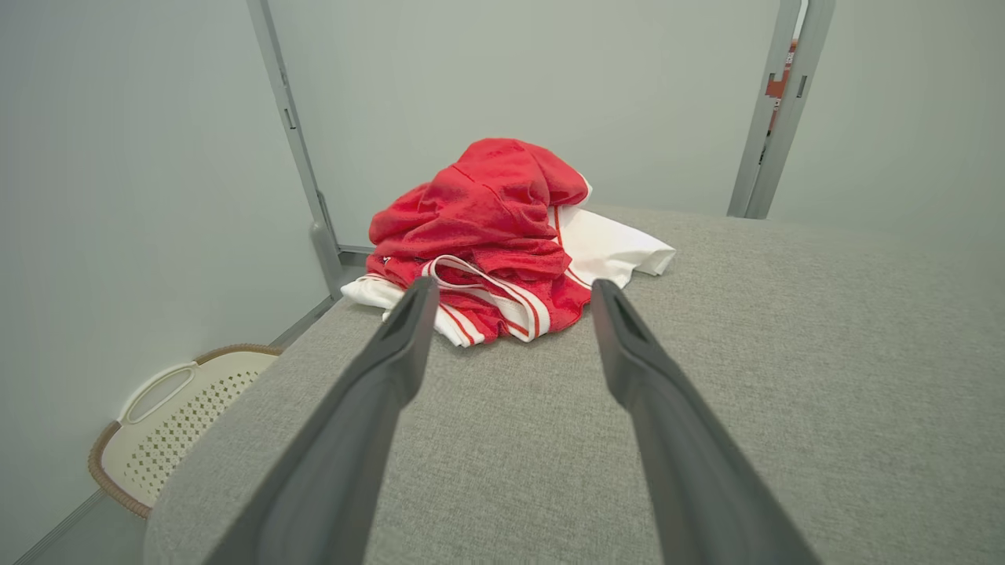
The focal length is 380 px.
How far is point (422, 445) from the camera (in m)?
0.224
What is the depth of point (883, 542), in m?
0.164
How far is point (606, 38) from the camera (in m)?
0.662
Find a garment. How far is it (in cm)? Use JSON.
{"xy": [490, 230], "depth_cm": 28.0}
